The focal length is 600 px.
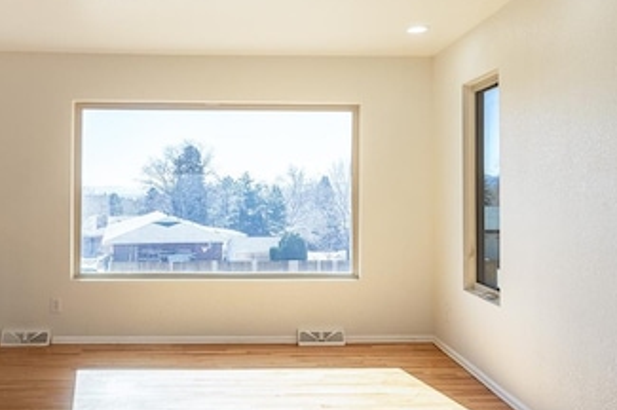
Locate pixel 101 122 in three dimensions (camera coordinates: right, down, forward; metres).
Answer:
(-1.72, -0.68, 4.85)

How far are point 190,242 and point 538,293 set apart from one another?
2.75 meters

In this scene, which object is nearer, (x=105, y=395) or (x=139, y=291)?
(x=105, y=395)

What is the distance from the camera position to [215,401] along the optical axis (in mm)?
3473

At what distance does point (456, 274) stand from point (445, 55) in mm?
1676

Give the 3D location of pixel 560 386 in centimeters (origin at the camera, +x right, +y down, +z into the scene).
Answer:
(122, 88, 305)

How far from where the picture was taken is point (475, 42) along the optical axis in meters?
4.11

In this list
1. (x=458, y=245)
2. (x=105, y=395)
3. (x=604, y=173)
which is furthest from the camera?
(x=458, y=245)

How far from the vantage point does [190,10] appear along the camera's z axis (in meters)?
3.60

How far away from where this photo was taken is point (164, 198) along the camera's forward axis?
4940mm

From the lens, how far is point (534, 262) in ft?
11.0

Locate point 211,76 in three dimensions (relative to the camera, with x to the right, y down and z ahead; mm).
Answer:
(-795, -1042, 4822)

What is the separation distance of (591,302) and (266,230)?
9.07ft

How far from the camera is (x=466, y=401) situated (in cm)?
361

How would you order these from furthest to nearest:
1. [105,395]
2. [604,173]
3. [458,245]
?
[458,245], [105,395], [604,173]

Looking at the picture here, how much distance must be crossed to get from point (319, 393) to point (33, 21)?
298cm

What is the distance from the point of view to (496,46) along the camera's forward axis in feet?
12.4

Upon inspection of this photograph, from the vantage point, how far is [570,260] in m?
2.98

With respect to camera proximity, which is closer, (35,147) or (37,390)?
(37,390)

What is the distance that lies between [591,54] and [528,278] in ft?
4.12

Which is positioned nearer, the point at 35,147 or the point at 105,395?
the point at 105,395

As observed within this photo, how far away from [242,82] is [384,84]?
3.84ft

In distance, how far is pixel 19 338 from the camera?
461 centimetres
